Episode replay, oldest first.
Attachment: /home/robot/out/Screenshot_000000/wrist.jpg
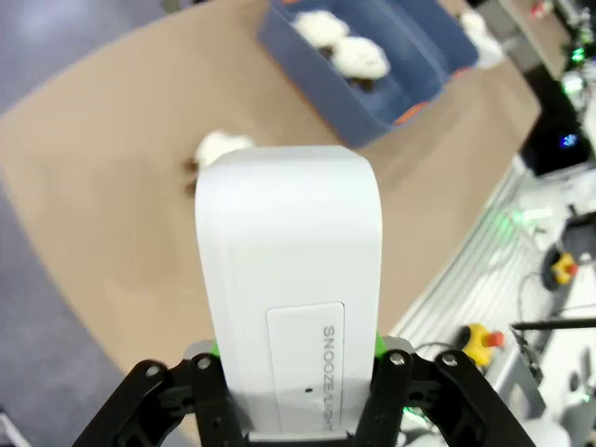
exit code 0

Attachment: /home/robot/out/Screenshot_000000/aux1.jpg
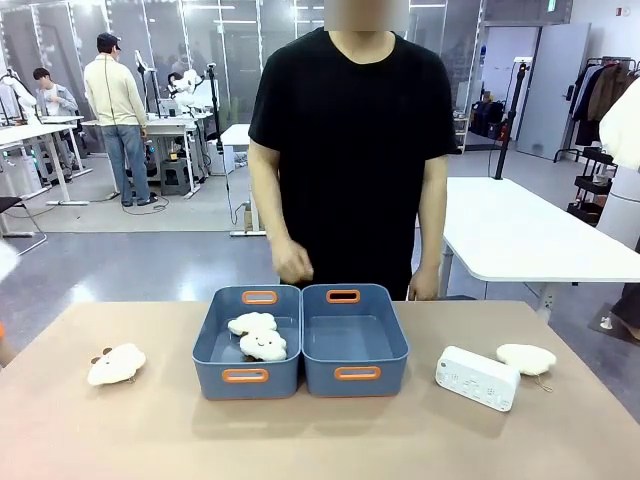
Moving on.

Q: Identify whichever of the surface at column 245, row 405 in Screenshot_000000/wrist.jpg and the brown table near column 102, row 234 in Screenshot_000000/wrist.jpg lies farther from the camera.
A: The brown table near column 102, row 234 in Screenshot_000000/wrist.jpg
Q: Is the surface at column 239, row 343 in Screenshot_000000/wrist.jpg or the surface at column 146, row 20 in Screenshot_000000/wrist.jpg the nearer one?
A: The surface at column 239, row 343 in Screenshot_000000/wrist.jpg
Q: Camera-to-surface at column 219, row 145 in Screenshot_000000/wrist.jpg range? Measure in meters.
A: Approx. 0.385 m
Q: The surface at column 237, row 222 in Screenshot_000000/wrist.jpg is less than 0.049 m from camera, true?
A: No
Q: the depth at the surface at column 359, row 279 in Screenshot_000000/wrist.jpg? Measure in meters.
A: Approx. 0.093 m
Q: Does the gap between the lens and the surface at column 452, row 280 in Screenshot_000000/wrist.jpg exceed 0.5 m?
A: Yes
